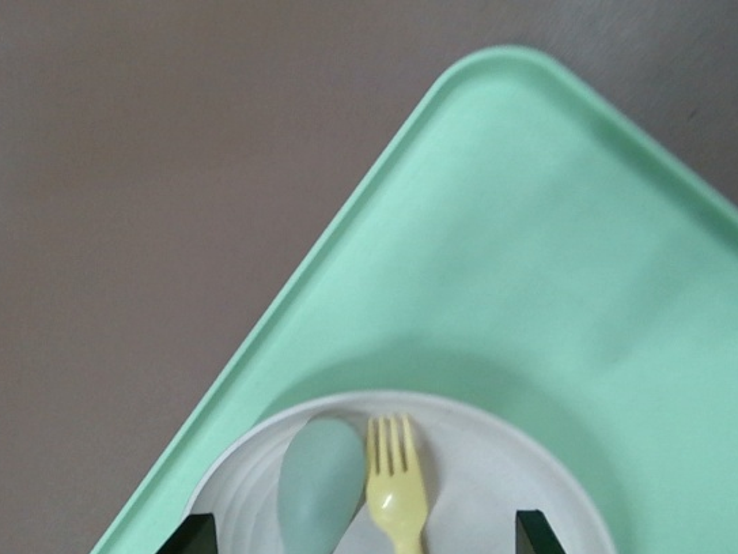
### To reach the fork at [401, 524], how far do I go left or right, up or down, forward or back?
11 mm right, 36 mm down, 67 mm forward

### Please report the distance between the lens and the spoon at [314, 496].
Roughly 219 mm

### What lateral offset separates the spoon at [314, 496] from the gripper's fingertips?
25 mm left

